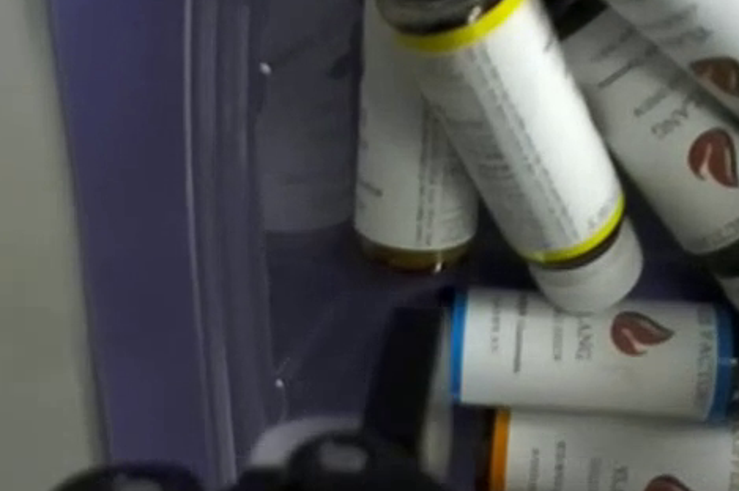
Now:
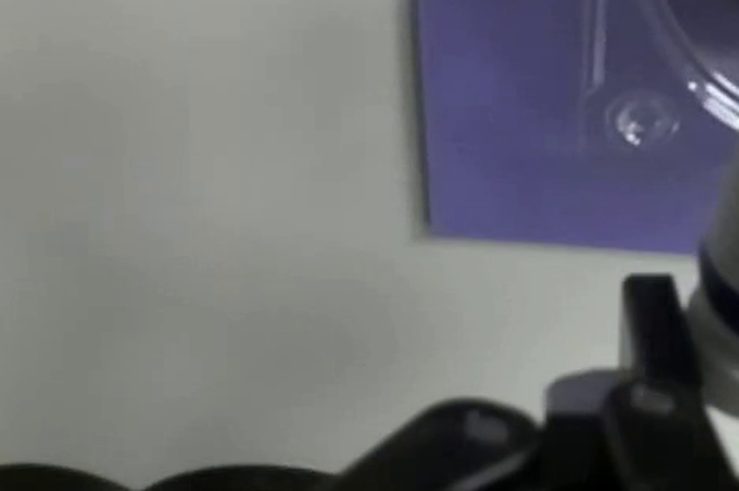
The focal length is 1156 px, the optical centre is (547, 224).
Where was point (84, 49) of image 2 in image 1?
out of view
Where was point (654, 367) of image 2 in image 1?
on the gripper
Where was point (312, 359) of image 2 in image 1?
out of view
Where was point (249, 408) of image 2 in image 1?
out of view
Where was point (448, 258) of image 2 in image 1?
out of view
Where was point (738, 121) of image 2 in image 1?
out of view
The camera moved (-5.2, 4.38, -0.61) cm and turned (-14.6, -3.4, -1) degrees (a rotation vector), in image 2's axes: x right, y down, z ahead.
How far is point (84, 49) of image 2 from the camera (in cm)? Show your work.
In image 1: out of view, so can't triangulate
Depth ≈ 30.5 cm
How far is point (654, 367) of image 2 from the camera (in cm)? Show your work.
In image 1: it moves with the camera, so can't triangulate
Depth ≈ 13.9 cm
